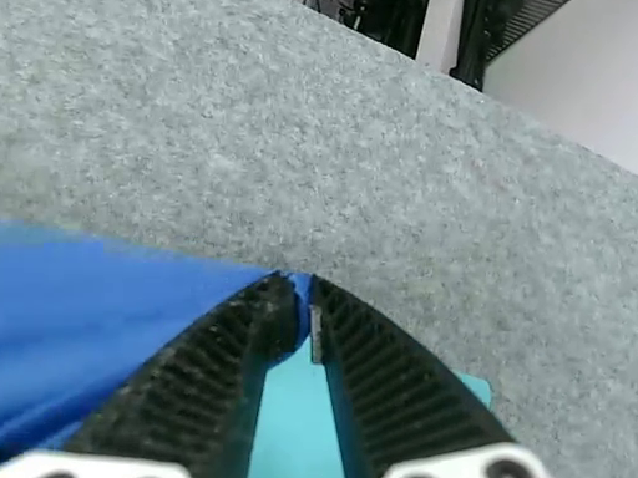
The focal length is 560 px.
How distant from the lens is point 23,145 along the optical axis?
0.26 m

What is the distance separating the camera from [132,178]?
268mm

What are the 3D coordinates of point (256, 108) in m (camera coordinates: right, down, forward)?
(-0.033, -0.069, 0.297)

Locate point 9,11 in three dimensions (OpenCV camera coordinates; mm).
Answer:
(-146, -108, 269)

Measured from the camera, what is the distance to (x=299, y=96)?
1.005 feet

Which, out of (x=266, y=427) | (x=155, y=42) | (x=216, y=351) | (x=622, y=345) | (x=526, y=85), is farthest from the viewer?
(x=526, y=85)

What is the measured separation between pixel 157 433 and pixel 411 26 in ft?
3.73

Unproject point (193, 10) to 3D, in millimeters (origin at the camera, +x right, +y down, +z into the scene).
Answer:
(-66, -121, 298)

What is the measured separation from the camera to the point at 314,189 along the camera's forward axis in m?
0.30

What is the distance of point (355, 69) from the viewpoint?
1.056 ft

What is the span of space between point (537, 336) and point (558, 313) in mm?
22

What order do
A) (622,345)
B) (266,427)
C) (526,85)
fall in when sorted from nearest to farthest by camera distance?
(266,427) < (622,345) < (526,85)

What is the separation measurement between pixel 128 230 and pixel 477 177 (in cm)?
19.7

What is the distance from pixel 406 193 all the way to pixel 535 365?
0.12 metres

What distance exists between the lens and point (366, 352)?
11.2 cm

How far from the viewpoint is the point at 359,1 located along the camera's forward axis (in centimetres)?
117.2

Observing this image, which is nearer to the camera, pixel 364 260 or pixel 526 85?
pixel 364 260

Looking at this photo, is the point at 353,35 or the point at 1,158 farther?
the point at 353,35

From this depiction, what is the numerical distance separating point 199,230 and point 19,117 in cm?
9.5

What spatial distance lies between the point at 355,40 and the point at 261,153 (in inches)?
3.76

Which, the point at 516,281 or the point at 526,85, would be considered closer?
the point at 516,281

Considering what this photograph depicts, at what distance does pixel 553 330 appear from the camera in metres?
0.32

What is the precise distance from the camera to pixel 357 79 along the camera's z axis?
0.32 meters
